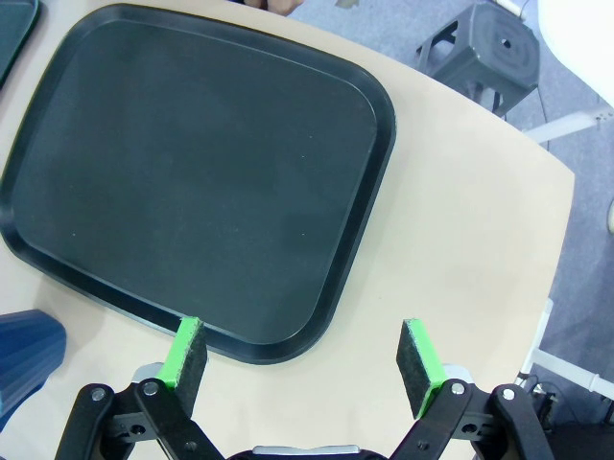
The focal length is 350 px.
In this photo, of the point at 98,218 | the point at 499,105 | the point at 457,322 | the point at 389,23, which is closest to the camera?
the point at 98,218

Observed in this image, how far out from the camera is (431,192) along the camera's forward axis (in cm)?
29.8

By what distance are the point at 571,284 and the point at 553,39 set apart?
52.70 inches

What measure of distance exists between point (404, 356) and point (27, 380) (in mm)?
273

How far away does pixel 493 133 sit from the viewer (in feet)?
1.00

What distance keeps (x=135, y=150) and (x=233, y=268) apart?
0.13 metres

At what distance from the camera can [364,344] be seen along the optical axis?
0.29 metres

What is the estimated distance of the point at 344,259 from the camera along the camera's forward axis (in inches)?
10.96

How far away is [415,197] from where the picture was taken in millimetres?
296

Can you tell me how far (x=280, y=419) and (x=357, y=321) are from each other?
0.382 feet

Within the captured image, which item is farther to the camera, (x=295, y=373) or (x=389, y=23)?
(x=389, y=23)

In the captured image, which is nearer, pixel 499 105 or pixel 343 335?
pixel 343 335

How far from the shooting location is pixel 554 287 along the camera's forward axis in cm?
121.7

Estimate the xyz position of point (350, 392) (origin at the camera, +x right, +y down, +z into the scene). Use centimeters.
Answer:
(3.9, 14.1, 29.5)

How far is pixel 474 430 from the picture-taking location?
0.296 ft

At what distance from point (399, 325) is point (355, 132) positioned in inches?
6.86

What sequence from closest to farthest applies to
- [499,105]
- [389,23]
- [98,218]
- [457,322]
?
[98,218] < [457,322] < [499,105] < [389,23]

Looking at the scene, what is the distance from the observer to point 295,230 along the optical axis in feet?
0.93

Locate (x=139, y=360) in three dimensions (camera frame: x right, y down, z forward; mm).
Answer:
(-152, 110, 275)

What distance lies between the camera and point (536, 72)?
0.80 meters

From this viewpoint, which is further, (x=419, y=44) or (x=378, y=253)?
(x=419, y=44)

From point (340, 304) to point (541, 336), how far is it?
137.2cm

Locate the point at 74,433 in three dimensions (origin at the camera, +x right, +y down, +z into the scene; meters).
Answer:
(-0.063, 0.052, 0.067)
